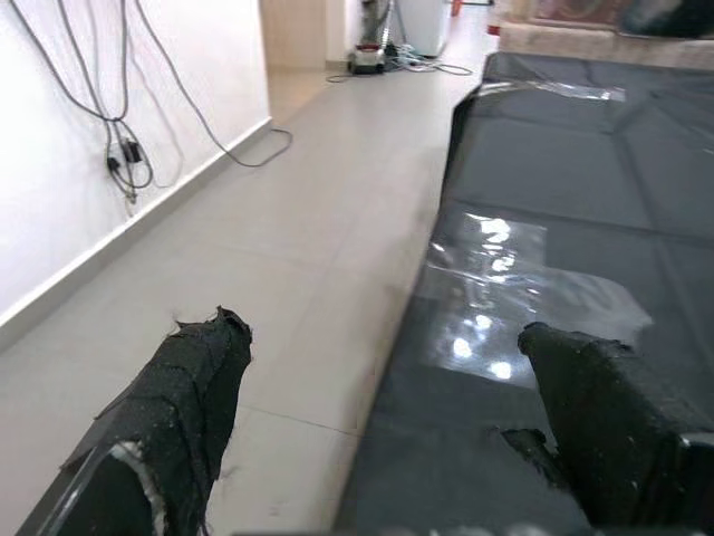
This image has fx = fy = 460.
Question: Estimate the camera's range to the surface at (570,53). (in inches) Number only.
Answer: 41.2

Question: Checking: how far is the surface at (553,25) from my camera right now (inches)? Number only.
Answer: 41.5

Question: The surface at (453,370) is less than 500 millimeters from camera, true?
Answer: yes

